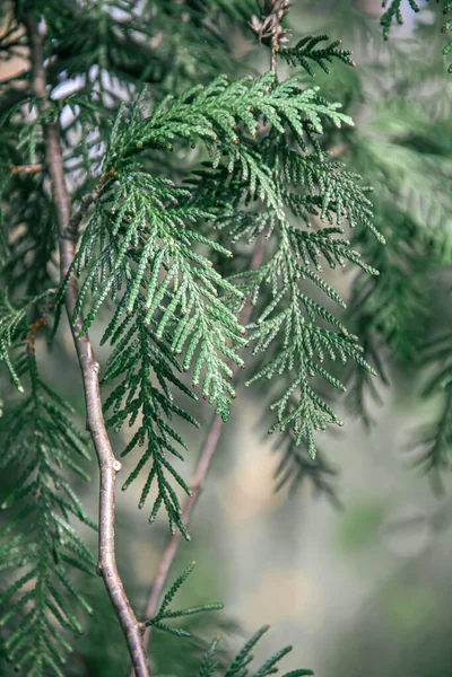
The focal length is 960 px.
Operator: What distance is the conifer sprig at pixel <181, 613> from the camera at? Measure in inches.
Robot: Roughly 12.1in from the viewpoint.
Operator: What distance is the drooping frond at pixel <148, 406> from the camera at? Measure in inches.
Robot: Roughly 12.6in from the viewpoint.
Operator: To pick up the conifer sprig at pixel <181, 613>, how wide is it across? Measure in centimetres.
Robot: Around 1.5cm, I'd say.
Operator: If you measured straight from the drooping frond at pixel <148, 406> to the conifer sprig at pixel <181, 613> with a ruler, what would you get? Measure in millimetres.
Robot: I get 68mm.
